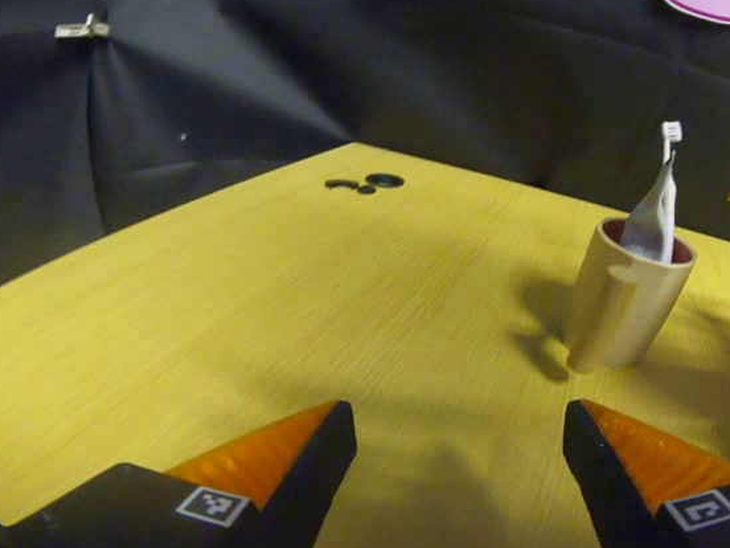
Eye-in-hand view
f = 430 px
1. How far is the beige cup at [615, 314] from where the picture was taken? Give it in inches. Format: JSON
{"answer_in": 8.3}
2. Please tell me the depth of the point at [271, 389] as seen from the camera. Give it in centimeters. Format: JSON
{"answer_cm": 24.6}
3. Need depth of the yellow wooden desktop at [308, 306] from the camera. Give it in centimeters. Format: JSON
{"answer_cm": 31.8}
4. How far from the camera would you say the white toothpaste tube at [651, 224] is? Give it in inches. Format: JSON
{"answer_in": 9.2}
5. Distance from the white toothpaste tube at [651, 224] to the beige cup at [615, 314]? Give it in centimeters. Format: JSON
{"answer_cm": 8.4}
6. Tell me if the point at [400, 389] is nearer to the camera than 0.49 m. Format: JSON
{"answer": true}
